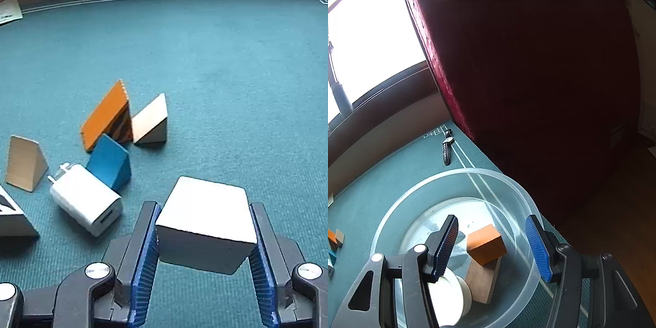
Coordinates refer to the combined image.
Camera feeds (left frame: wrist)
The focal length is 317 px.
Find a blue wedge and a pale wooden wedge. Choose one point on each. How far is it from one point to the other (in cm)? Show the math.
Blue wedge: pixel (109, 163), depth ≈ 21.8 cm
Pale wooden wedge: pixel (150, 122), depth ≈ 25.2 cm
Difference across the image ≈ 3.9 cm
Depth difference = 25.2 - 21.8 = 3.4 cm
Straight-line distance = √(difference across the image² + depth difference²) = √(3.9² + 3.4²) = 5.2 cm
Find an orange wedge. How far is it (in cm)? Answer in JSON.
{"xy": [106, 116], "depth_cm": 24.2}
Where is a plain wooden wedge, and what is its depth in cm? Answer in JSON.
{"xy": [26, 163], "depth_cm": 21.6}
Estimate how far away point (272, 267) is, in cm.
7.8
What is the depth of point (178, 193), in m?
0.112
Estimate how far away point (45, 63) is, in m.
0.342
